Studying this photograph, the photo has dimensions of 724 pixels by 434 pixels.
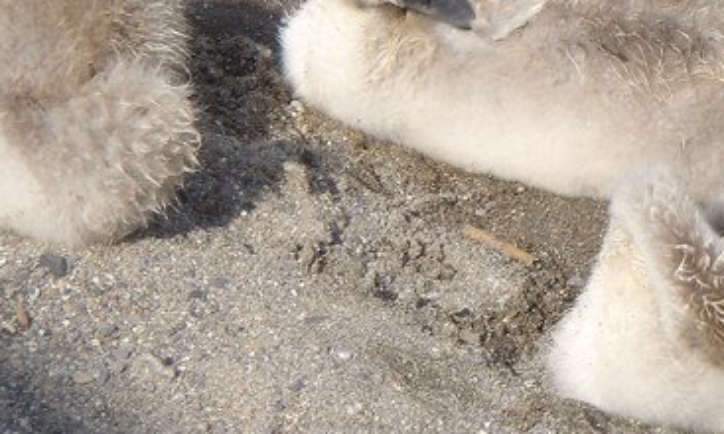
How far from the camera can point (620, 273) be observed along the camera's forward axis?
4.13 meters

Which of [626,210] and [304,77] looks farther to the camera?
[304,77]

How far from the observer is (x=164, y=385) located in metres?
4.19

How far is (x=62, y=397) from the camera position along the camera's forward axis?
4108mm

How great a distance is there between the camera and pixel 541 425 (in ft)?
13.6

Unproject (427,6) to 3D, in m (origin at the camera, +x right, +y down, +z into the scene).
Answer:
(0.21, -0.68, 4.96)

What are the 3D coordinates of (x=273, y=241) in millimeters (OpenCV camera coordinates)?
(-263, 73, 4692)

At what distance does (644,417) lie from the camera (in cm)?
417

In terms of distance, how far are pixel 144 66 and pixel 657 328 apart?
5.51ft

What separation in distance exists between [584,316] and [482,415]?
387 mm

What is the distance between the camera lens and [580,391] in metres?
4.20

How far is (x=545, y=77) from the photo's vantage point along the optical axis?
15.9 feet

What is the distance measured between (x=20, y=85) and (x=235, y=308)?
86cm

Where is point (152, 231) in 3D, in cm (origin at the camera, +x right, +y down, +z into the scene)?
(-62, 4, 468)

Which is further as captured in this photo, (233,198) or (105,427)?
(233,198)

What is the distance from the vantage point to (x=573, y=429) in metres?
4.14

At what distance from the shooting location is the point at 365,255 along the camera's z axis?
4.69 meters

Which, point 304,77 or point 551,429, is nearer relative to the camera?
point 551,429

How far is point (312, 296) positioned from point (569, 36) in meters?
1.17

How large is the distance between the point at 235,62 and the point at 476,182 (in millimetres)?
992

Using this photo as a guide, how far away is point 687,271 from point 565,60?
46.6 inches
